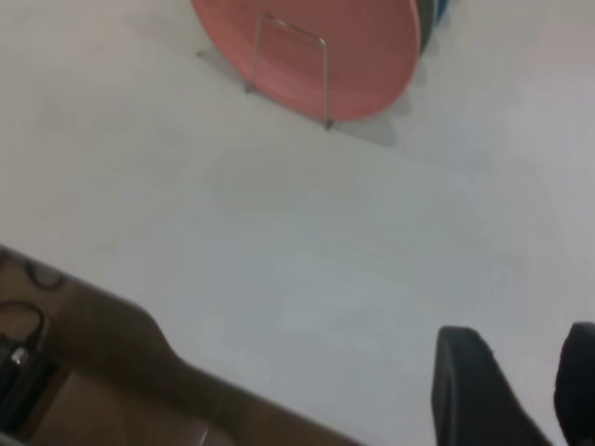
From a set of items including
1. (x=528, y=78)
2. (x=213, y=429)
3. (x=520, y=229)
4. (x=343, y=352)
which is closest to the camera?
(x=343, y=352)

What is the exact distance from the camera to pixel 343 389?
42.9cm

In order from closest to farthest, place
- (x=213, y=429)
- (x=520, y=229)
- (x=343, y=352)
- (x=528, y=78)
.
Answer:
(x=343, y=352), (x=520, y=229), (x=528, y=78), (x=213, y=429)

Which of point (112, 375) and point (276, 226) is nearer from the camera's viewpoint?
point (276, 226)

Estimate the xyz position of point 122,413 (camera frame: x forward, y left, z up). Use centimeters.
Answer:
(130.8, 39.1, -42.8)

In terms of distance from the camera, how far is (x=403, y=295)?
1.512ft

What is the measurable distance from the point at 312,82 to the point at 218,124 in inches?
3.66

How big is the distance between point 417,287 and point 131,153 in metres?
0.272

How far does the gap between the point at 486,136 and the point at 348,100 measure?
0.136 metres

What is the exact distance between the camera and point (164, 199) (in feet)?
1.586

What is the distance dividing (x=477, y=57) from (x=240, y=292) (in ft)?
1.085

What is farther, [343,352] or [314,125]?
[314,125]

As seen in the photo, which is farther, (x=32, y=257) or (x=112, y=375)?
(x=112, y=375)

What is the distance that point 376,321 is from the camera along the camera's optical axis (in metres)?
0.451

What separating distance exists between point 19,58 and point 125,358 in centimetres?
95.9

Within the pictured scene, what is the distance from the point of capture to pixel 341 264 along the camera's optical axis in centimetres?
46.9

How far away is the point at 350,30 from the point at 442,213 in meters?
0.172

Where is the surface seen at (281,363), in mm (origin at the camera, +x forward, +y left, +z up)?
(435, 9, -105)

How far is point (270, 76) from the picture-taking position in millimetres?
517

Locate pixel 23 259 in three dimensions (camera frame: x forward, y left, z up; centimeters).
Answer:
(46.5, 21.9, -2.6)

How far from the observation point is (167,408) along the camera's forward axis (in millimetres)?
1315

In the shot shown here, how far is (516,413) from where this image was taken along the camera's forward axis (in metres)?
0.092

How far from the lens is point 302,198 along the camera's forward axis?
0.491 meters
